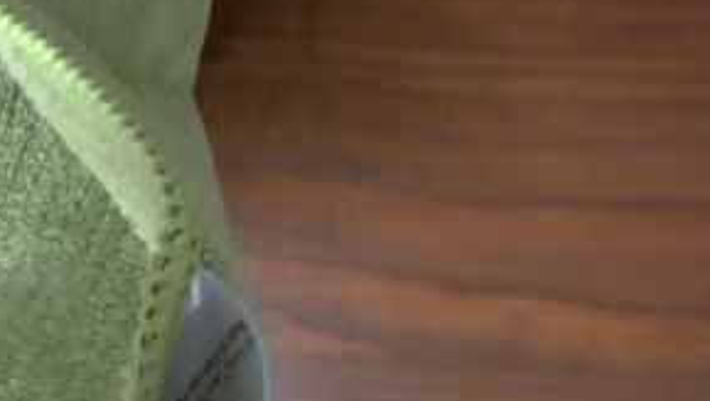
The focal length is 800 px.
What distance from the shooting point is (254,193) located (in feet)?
0.746

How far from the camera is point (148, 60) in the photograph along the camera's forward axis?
0.702 feet

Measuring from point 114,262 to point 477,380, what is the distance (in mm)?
111

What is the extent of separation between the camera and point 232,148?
0.740ft

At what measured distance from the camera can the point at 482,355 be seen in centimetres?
23.8

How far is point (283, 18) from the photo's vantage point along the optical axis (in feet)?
0.732

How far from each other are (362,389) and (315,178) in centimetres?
6.4

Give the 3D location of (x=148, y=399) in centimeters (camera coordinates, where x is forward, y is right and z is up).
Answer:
(8.9, -2.4, -2.3)

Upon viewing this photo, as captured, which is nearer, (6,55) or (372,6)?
(6,55)

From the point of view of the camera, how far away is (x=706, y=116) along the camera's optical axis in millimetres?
236

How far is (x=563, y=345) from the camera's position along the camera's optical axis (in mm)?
240

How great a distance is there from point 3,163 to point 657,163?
179mm

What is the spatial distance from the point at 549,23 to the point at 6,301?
0.551 feet

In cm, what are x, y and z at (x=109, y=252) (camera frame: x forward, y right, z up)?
(21.5, -6.9, -1.4)

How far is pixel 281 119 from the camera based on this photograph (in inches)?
8.90

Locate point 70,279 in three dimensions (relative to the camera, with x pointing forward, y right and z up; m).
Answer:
(0.215, -0.080, -0.022)

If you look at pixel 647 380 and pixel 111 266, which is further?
pixel 647 380

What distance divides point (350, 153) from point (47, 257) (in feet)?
0.295

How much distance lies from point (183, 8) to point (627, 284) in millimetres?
146

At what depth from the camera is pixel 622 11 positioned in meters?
0.231

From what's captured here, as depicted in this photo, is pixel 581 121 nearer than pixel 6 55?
No
